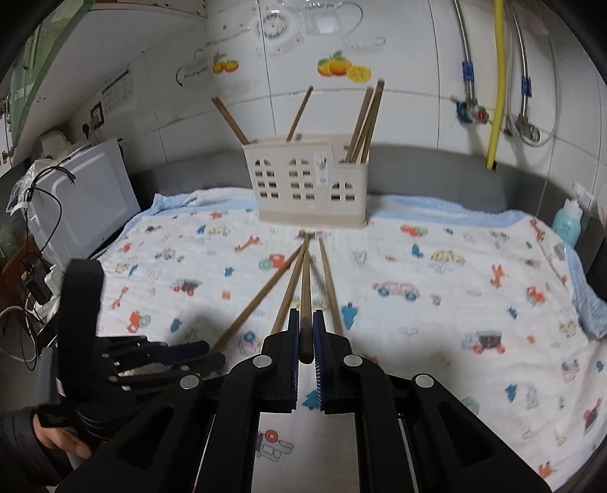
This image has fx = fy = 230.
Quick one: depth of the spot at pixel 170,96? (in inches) Somewhere near 15.9 in.
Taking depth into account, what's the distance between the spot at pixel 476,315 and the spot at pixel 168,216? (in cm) Around 62.7 cm, point to point.
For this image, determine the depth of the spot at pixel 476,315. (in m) Its depth is about 0.207 m.
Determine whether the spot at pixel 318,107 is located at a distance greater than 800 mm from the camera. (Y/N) N
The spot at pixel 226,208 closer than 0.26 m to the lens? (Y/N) N
